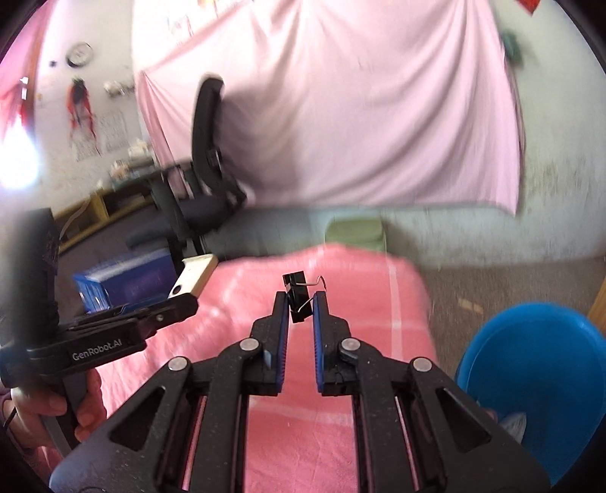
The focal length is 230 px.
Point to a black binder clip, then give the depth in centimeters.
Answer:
(297,292), 12.2 centimeters

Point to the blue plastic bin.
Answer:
(538, 379)

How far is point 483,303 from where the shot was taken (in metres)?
0.740

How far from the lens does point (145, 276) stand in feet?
0.989

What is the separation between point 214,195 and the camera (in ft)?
3.459

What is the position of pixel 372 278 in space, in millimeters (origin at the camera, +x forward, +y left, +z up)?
(268, -89, -45)

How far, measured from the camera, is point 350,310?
0.228 m

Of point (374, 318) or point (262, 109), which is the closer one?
point (374, 318)

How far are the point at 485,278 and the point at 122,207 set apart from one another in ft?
6.139

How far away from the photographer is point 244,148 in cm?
103.1

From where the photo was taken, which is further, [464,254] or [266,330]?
[464,254]

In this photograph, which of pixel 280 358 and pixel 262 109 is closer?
pixel 280 358

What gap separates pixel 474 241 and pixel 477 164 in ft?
1.253

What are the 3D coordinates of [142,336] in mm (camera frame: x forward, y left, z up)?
(105, 92, -56)

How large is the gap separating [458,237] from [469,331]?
0.460 meters

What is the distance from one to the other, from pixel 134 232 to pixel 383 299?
2.936 feet

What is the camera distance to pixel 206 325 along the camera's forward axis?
9.70 inches

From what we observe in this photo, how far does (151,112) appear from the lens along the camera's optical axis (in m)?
1.026

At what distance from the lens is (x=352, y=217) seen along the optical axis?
1.036 m
